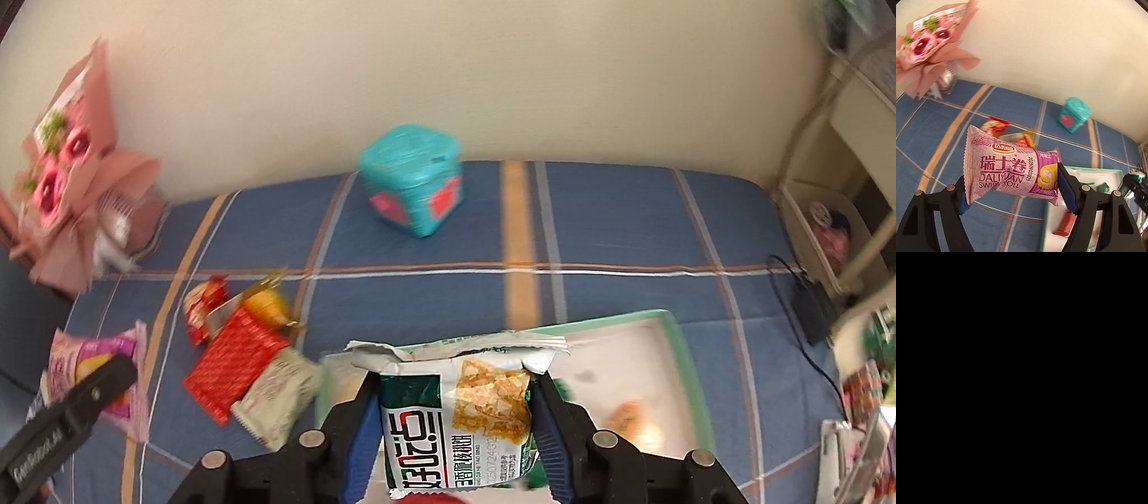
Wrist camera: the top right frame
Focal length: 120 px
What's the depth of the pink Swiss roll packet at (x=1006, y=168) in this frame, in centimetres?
roughly 7.8 cm

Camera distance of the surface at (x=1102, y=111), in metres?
roughly 0.441 m

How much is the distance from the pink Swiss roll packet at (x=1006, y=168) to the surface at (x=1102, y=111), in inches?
roughly 20.7 in

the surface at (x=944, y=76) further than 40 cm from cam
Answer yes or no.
no

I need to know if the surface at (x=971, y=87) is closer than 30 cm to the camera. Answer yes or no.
no

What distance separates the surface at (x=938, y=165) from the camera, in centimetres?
roughly 21.3 cm

